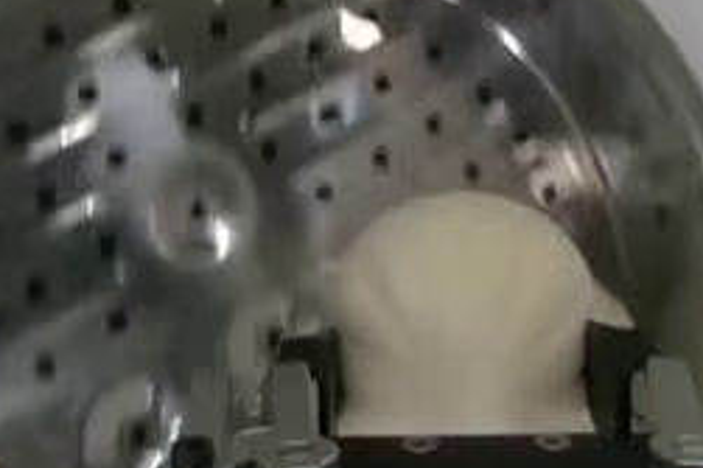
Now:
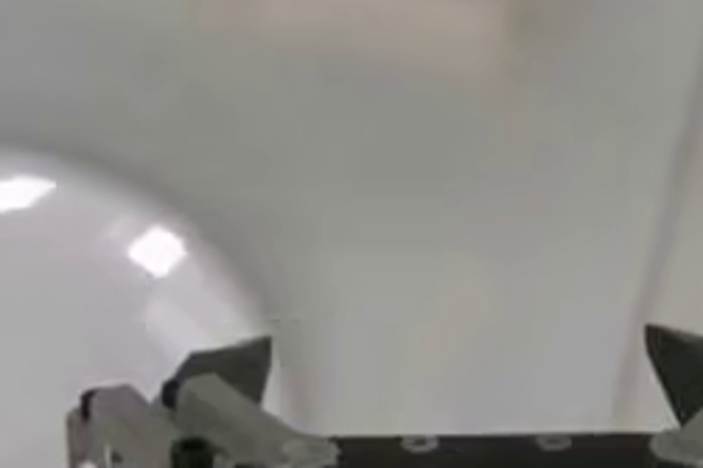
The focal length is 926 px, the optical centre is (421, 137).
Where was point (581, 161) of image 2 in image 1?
out of view
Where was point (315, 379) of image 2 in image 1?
out of view
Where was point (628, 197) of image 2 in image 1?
out of view
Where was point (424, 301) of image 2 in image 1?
out of view
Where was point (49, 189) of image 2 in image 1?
out of view
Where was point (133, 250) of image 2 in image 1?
out of view
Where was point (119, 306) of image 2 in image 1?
out of view
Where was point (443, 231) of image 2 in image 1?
out of view
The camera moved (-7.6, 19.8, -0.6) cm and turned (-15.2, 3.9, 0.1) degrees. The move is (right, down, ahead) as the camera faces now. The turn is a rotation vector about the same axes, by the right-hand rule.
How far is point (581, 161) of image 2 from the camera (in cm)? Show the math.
Match in image 1: out of view, so can't triangulate
Estimated depth ≈ 54.4 cm
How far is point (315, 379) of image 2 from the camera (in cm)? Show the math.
Match in image 1: out of view, so can't triangulate
Estimated depth ≈ 48.9 cm
